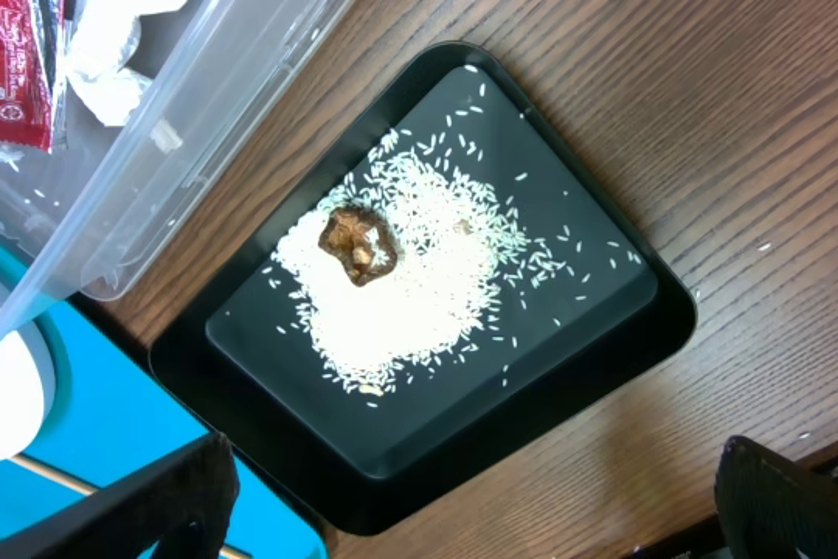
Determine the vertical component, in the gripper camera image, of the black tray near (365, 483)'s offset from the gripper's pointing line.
down 8.4in
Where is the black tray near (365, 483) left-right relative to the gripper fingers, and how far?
left 3.1in
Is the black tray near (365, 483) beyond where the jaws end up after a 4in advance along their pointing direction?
yep
